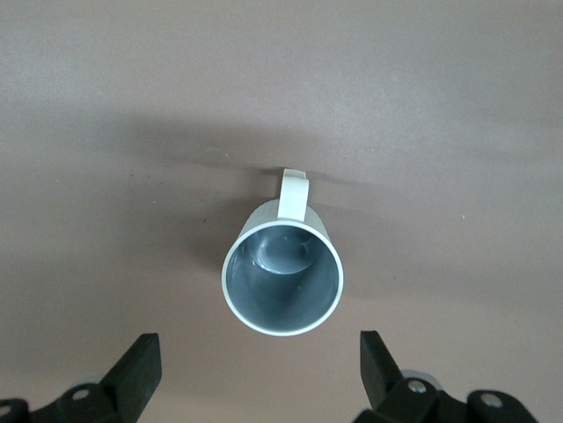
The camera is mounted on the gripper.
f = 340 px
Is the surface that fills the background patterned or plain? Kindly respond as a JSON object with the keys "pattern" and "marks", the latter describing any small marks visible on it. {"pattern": "plain", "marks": "a few tiny specks"}
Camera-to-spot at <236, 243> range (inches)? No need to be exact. Approx. 9 in.
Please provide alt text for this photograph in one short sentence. A white mug with a handle is seen from above on a plain surface, with two dark gripper fingers at the lower edge.
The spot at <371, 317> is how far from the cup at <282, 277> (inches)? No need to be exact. Approx. 4 in.
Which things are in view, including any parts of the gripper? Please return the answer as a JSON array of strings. ["white mug", "left gripper finger", "right gripper finger", "plain greyish-beige surface"]
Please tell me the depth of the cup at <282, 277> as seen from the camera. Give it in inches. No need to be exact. Approx. 13 in.
